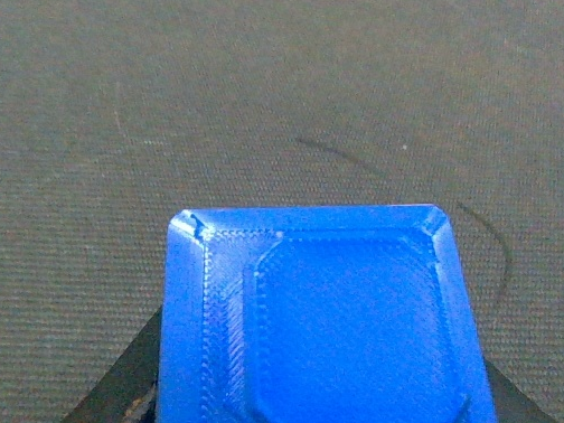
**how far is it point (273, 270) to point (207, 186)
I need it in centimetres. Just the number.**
12.1

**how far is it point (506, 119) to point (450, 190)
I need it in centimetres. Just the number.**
5.7

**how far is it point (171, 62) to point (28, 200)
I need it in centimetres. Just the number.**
9.5

